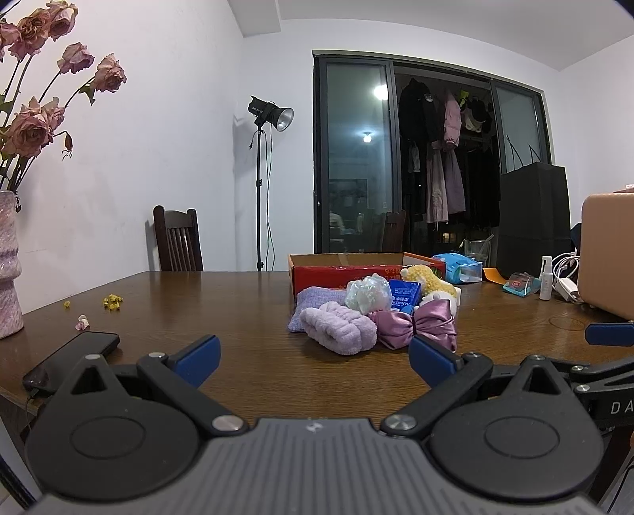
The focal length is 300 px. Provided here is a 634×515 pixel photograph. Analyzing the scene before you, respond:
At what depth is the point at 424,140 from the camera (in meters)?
2.676

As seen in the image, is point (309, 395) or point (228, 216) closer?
point (309, 395)

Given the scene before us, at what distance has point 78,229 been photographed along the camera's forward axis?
0.584m

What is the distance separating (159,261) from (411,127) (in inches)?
104.79

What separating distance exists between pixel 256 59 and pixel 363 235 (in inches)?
67.58

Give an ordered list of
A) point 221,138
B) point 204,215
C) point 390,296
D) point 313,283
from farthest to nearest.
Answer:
point 221,138 → point 204,215 → point 313,283 → point 390,296

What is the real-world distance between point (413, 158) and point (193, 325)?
330.0cm

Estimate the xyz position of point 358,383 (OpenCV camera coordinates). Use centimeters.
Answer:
(4.2, 11.6, 27.3)

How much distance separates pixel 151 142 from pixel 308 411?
108.7 centimetres

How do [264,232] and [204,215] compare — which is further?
[264,232]

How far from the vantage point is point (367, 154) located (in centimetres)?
219.3

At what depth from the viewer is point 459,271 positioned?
69.5cm

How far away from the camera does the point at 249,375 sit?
0.288 metres

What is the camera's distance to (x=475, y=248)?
814 millimetres

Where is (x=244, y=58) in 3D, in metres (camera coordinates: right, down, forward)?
(-0.582, -1.685, 1.949)

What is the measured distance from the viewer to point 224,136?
178.9 centimetres

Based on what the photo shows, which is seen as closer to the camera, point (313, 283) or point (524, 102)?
point (313, 283)

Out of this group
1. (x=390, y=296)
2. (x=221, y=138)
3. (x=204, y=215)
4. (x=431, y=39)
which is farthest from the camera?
(x=431, y=39)

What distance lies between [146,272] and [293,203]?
1.357 m

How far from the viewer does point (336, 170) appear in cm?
220.5

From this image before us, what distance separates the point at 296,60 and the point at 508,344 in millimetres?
2435

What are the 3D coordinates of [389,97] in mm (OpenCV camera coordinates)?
(601, -1359, 2078)

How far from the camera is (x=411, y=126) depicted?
8.774 feet
